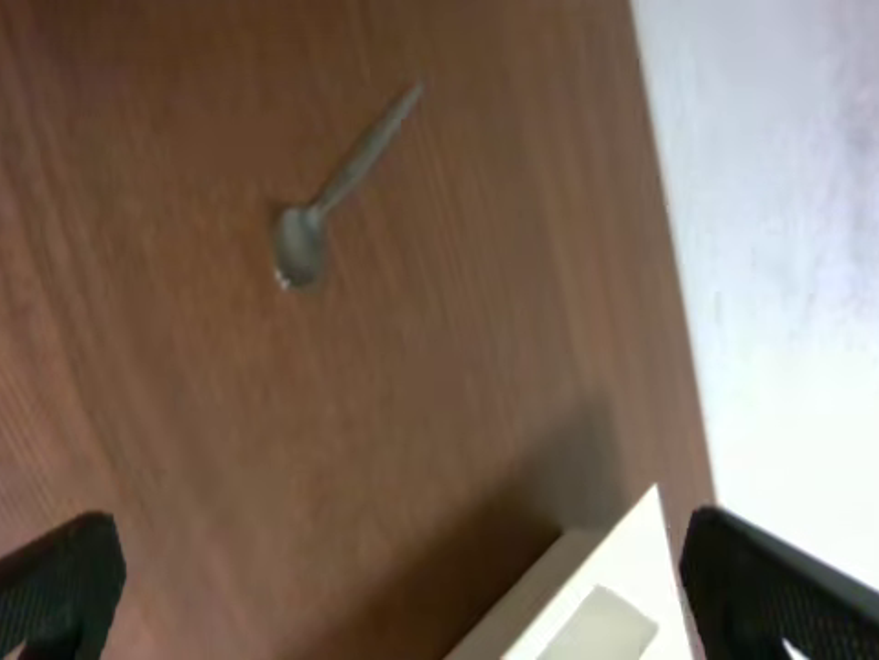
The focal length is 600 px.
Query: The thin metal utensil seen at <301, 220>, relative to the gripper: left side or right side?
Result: left
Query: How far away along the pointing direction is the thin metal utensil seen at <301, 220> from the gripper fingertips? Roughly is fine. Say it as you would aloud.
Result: seventeen centimetres
